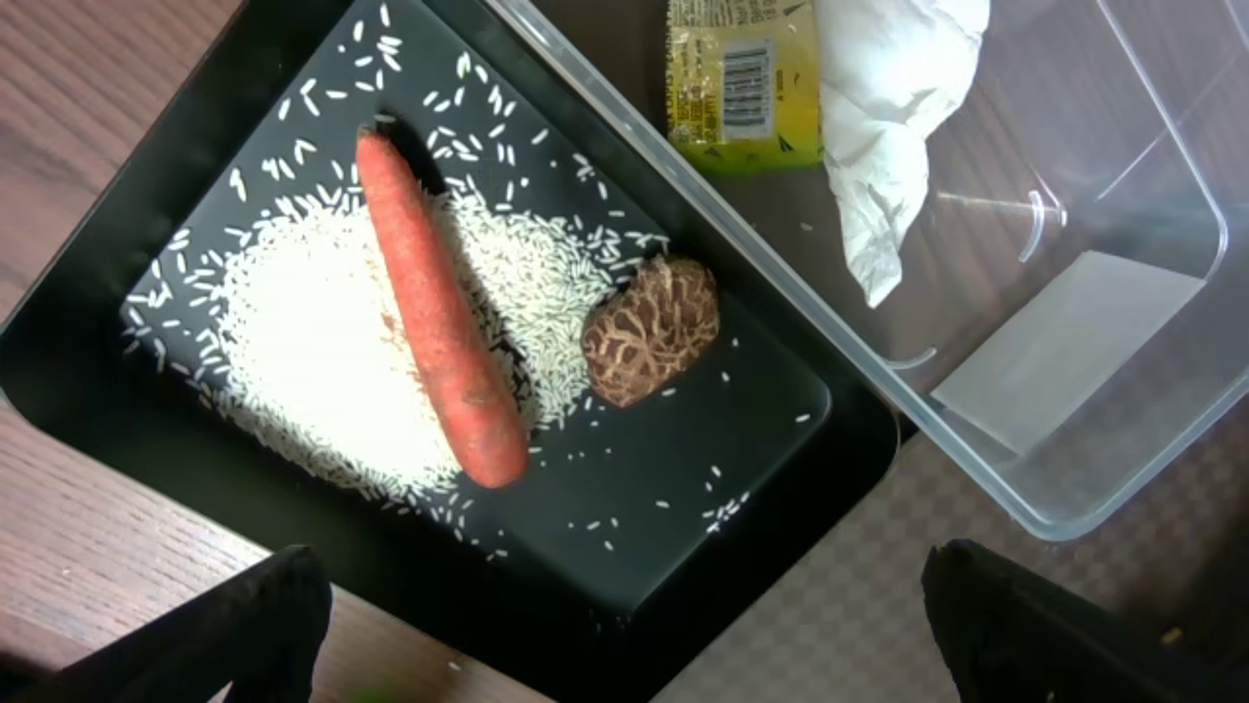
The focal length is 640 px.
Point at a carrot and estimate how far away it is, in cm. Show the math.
Pixel: (471, 399)
Edge pixels: (358, 137), (508, 483)
Size in pixels = sqrt((508 - 358)**2 + (483 - 137)**2) = 377 px
True size ~ 13.3 cm
Distance = focal length * true size / size in pixels = 640 * 13.3 / 377 = 22.6 cm
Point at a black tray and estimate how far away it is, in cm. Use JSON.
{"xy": [588, 618], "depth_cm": 30.9}
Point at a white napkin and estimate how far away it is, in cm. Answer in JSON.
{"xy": [900, 45], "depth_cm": 21.8}
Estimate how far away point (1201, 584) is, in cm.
38.5
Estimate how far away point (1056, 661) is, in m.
0.068
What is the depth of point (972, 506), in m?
0.331
